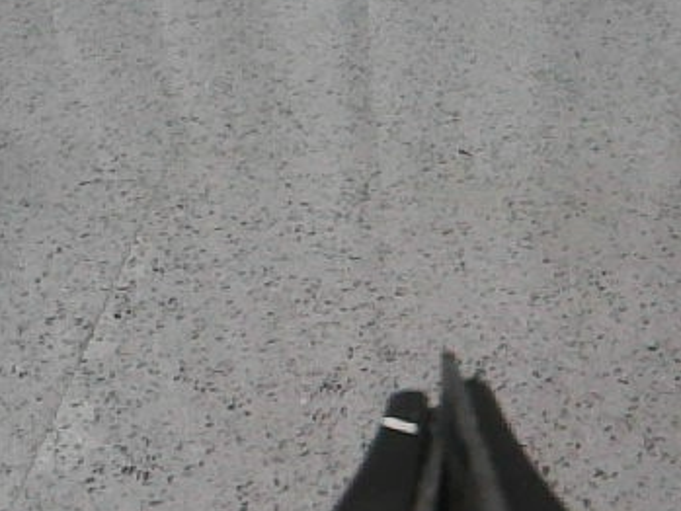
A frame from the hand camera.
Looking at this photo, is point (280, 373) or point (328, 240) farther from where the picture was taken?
point (328, 240)
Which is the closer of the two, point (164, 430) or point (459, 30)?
point (164, 430)
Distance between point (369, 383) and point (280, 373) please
29 millimeters
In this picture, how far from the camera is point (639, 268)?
334 millimeters
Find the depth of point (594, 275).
333 millimeters
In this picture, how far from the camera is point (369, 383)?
306 millimeters
